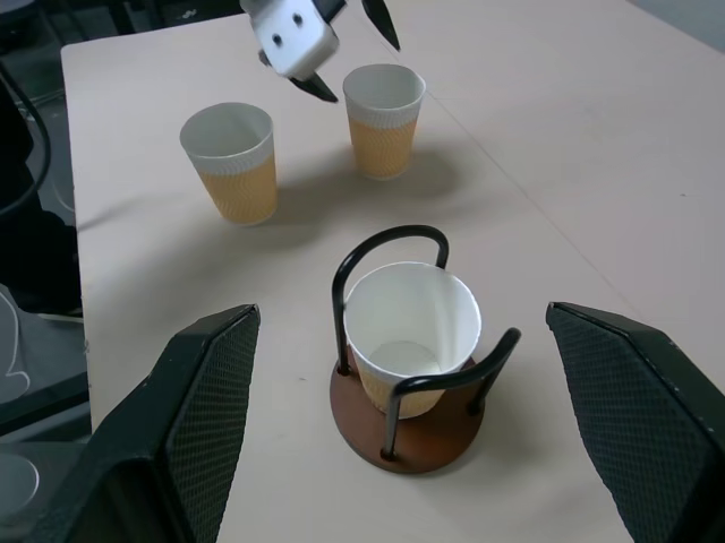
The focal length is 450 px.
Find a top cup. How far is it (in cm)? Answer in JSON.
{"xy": [383, 93], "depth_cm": 40.4}
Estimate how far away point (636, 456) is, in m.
0.071
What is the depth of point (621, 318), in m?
0.085
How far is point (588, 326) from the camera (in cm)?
8.6
